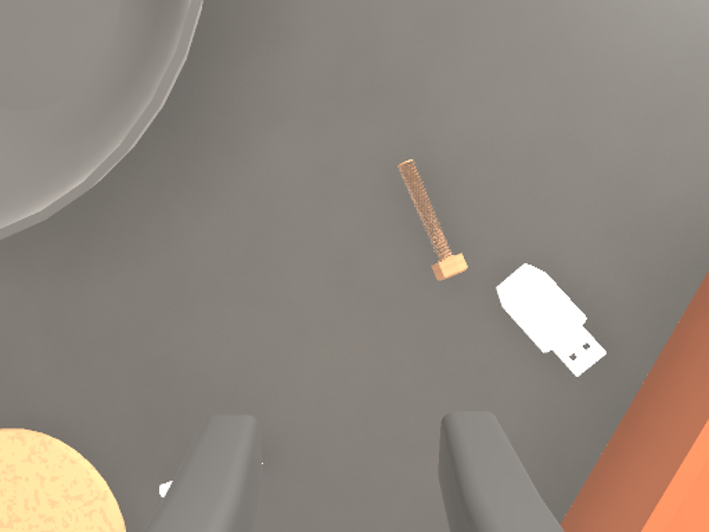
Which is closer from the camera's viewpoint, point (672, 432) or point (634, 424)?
point (672, 432)

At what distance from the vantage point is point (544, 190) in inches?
7.52

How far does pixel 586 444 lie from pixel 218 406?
0.127m

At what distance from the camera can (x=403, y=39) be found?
7.77 inches

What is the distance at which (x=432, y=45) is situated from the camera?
0.643 feet

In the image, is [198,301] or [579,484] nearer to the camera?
[579,484]

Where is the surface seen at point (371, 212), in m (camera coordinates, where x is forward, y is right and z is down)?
(0.200, 0.006, -0.018)

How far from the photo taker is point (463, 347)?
0.644 feet

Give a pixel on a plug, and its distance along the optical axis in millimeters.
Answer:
(549,317), 184 millimeters

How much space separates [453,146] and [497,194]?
0.022 m

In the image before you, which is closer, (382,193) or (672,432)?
(672,432)

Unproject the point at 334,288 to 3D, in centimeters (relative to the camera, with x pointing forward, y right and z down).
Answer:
(20.3, -0.7, 0.8)

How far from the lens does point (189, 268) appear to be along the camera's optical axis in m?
0.212

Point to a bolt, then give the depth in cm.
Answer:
[431,225], 19.0 cm

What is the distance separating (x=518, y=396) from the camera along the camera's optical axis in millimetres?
194

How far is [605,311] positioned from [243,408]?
128 millimetres

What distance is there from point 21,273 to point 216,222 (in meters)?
0.081

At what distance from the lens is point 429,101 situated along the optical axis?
19.6cm

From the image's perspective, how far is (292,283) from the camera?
206mm
